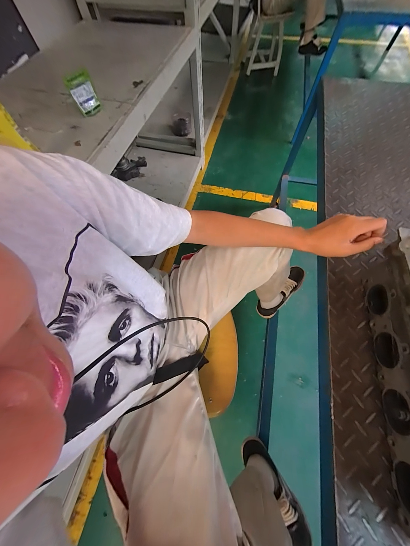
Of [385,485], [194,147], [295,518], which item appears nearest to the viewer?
[385,485]

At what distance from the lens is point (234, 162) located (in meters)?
1.571

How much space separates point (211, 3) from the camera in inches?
41.46

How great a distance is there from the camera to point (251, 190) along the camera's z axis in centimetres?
145.5

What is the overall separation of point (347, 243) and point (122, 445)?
1.850ft

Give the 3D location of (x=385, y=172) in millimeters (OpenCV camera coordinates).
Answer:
(520, -290, 536)

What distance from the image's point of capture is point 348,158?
0.566 metres

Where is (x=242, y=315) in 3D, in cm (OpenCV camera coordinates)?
(22.3, 25.1, 109.9)

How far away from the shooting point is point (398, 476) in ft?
0.919

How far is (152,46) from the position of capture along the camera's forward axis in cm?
81.9

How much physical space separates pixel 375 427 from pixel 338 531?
0.154m

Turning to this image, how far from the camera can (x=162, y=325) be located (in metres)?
0.403

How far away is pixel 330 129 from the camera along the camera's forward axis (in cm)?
61.3

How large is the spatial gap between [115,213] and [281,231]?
0.303 metres

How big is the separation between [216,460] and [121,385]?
0.248m

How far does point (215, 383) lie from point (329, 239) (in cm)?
48.0

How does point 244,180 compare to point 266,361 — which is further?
point 244,180

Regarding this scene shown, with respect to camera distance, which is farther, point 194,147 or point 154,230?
point 194,147

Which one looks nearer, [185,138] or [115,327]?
[115,327]

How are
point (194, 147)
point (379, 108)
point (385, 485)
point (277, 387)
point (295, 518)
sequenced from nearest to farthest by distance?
point (385, 485) < point (295, 518) < point (379, 108) < point (277, 387) < point (194, 147)

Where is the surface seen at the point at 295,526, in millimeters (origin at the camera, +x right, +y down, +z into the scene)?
(255, 716, 526)

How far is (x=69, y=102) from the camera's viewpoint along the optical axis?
62.7cm

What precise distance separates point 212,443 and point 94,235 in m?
0.437
